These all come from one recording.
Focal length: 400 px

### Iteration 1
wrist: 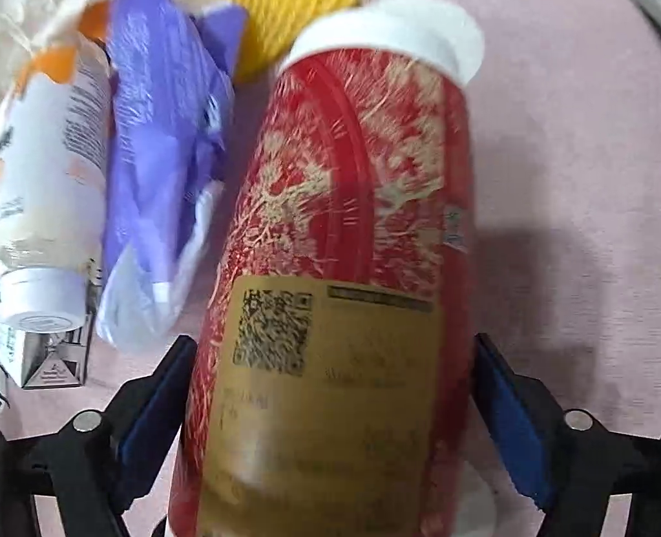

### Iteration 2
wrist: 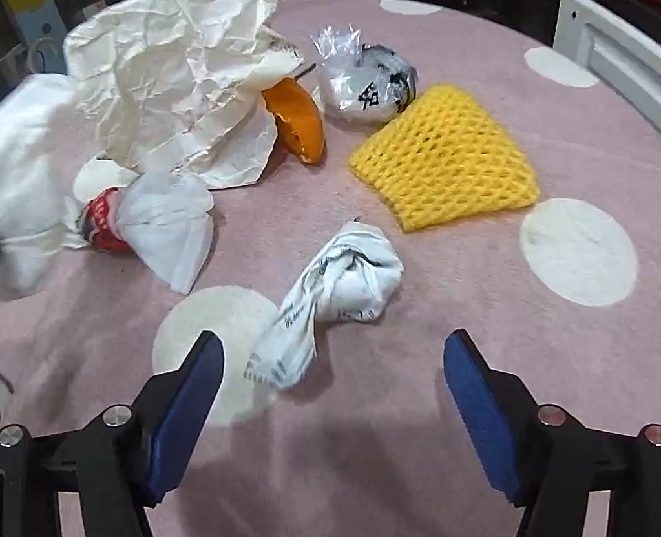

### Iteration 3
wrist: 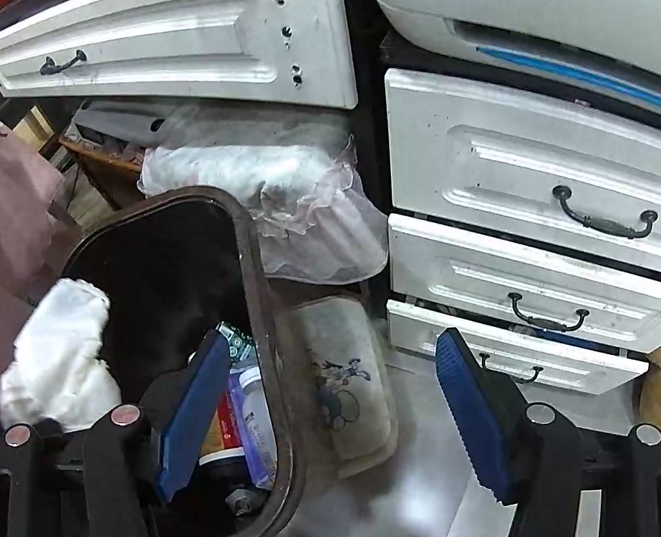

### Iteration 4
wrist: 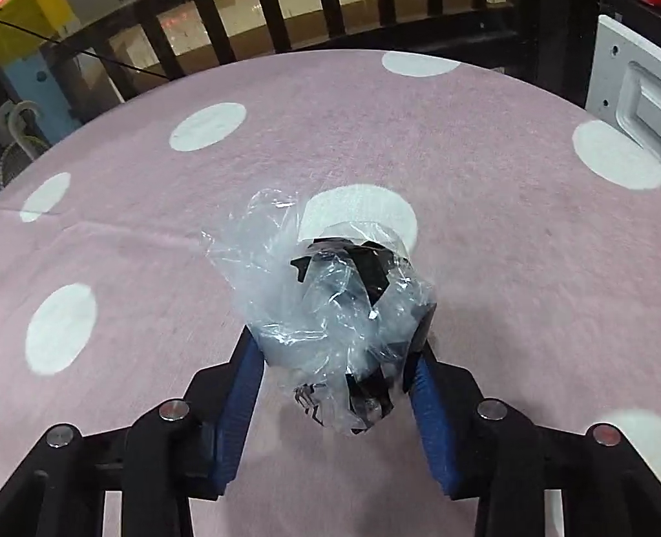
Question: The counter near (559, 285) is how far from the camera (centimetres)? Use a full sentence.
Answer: Looking through the camera, the counter near (559, 285) is about 16.6cm away.

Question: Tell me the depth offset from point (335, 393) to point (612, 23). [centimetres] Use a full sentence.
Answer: Point (612, 23) sits deeper in the scene than point (335, 393), by 20.8cm.

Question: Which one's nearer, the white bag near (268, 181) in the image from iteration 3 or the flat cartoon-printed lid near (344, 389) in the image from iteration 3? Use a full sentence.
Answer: Looking at the white bag near (268, 181) in the image from iteration 3 and the flat cartoon-printed lid near (344, 389) in the image from iteration 3, the camera sits closer to the white bag.

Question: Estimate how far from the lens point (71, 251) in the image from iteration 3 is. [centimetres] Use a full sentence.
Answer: The distance between the lens and point (71, 251) in the image from iteration 3 is 33.0cm.

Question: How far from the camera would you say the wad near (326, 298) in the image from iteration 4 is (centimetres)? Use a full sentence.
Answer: The wad near (326, 298) in the image from iteration 4 sits 10.6cm from the camera.

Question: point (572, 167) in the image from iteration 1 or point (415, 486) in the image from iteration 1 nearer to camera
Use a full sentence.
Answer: Between point (572, 167) in the image from iteration 1 and point (415, 486) in the image from iteration 1, the one that comes first in depth is point (415, 486) in the image from iteration 1.

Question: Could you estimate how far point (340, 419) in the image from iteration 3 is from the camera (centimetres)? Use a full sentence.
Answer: Judging by eye, point (340, 419) in the image from iteration 3 is 51.2cm from the camera.

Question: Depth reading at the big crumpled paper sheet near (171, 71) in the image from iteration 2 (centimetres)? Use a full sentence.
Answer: The range from the camera to the big crumpled paper sheet near (171, 71) in the image from iteration 2 is 18.0cm.

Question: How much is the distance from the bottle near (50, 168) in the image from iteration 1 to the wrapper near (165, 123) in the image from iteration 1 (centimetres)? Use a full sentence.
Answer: The distance of the bottle near (50, 168) in the image from iteration 1 from the wrapper near (165, 123) in the image from iteration 1 is about 6.2cm.

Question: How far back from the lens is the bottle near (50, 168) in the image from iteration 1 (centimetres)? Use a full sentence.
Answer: In camera coordinates, the bottle near (50, 168) in the image from iteration 1 has a depth of 13.0cm.

